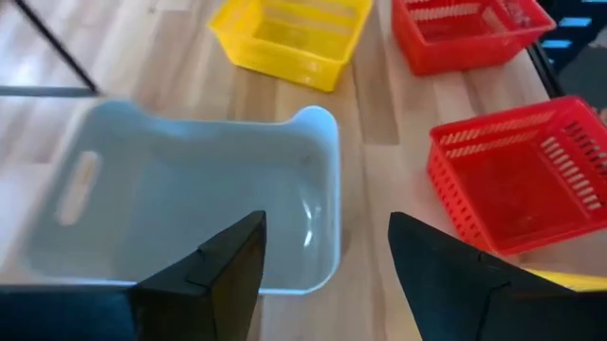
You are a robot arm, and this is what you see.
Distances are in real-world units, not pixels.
The estimated distance from point (452, 284) to point (572, 208) is 31.2 cm.
The vector from point (512, 24) to point (28, 98) has a length of 58.4 cm.
The distance between the lens and point (211, 248) is 7.5 cm.
The distance between the lens and point (28, 98) is 34.8 cm.
